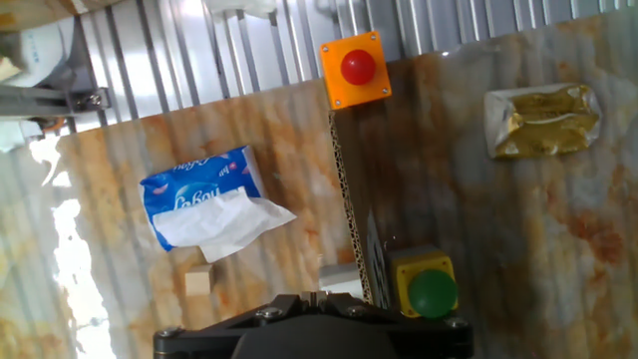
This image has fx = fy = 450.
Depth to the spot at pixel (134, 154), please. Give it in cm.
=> 58.7
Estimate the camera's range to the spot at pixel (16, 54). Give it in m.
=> 0.552
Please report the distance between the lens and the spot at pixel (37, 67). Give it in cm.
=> 55.1
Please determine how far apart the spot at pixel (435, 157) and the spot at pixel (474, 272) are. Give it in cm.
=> 17.6
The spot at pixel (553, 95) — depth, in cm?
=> 58.9
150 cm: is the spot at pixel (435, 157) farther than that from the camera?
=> no
